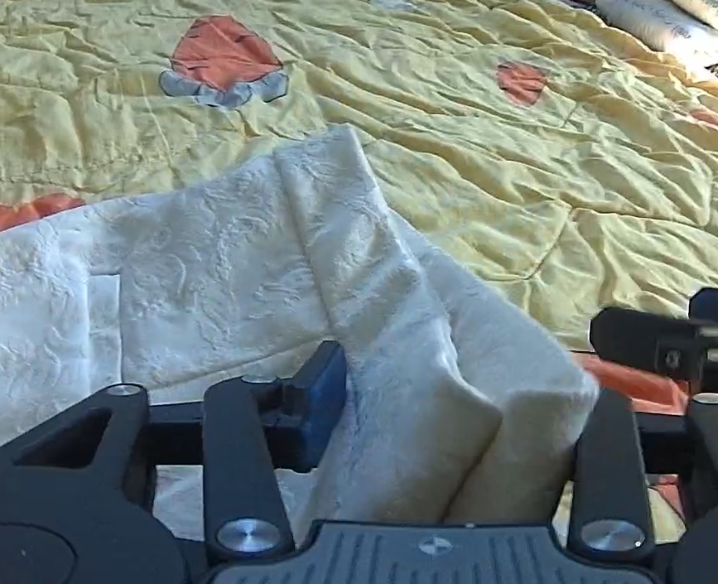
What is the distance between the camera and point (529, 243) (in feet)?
1.042

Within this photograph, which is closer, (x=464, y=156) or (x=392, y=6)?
(x=464, y=156)

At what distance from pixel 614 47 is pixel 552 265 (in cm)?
48.0

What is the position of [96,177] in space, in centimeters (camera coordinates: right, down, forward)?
(-14.7, -5.9, 31.7)

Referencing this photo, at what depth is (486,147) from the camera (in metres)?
0.395

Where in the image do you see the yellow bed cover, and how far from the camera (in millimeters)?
(523, 121), 447 millimeters

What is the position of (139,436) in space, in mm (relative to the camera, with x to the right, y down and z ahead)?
(-33, 22, 88)

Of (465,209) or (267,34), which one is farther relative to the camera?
(267,34)

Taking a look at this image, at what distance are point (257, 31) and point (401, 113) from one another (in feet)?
0.658

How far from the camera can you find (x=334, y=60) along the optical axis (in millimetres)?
486

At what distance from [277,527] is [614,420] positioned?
0.053m

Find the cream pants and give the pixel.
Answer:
[242, 287]

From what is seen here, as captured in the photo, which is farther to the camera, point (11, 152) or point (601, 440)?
point (11, 152)

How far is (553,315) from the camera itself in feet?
0.894

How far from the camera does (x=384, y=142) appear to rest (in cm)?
38.5

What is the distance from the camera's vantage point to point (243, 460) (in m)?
0.081

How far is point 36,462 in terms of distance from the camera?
0.268 ft

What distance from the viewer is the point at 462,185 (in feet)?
1.158

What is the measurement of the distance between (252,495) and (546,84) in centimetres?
51.8
